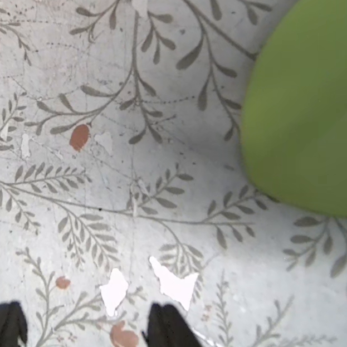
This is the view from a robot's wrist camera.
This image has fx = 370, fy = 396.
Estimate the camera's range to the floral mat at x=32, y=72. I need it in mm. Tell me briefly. About 151 millimetres.
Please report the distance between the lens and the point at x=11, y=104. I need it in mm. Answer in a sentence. The depth is 154 millimetres.
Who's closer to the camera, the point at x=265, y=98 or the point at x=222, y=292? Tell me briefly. The point at x=265, y=98, I think.
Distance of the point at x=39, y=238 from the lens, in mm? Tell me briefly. About 165 millimetres from the camera.
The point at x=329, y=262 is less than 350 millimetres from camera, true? Yes.
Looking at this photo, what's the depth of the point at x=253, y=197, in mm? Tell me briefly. 152 millimetres.
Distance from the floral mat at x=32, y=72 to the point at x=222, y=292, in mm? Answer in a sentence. They're about 113 millimetres apart.
